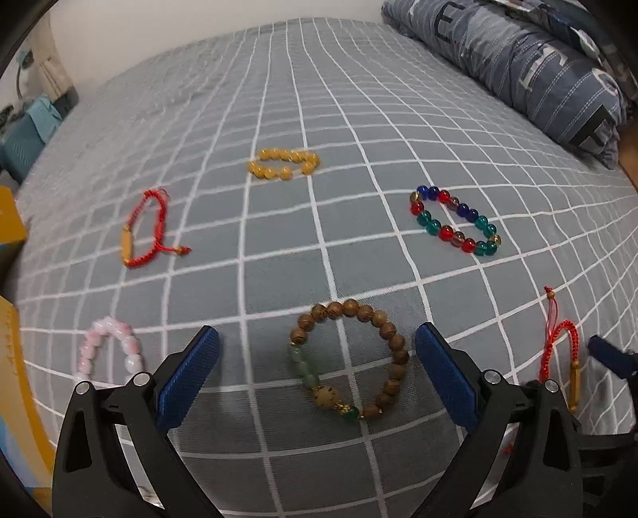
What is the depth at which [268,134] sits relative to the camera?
230 millimetres

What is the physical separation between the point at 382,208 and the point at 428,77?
1.500ft

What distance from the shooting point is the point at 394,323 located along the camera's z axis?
0.402 feet

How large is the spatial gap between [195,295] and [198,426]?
0.08 m

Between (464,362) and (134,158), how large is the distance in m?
0.39

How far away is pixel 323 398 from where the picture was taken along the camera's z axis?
0.10 meters

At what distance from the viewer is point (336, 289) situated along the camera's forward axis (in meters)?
0.13

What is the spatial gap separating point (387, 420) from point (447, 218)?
0.14 m

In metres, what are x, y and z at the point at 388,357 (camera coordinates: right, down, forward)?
(0.036, 0.048, 0.114)

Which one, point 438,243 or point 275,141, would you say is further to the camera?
point 275,141

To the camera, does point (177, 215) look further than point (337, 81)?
No

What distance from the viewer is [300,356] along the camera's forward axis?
11.4 cm

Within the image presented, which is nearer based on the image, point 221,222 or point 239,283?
point 239,283

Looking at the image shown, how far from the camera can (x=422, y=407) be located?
0.10m

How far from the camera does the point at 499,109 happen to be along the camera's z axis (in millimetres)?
315

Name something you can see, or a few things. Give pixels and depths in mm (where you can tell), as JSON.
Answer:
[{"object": "yellow box", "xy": [12, 358]}, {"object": "folded blue striped quilt", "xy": [530, 67]}, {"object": "pink bead bracelet", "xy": [110, 350]}, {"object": "brown wooden bead bracelet", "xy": [392, 343]}, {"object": "yellow bead bracelet", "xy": [283, 163]}, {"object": "grey checked bed sheet", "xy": [279, 223], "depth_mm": 160}]

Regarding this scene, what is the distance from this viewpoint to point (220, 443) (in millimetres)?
91

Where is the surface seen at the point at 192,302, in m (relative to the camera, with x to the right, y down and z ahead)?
(-0.073, 0.023, 0.130)
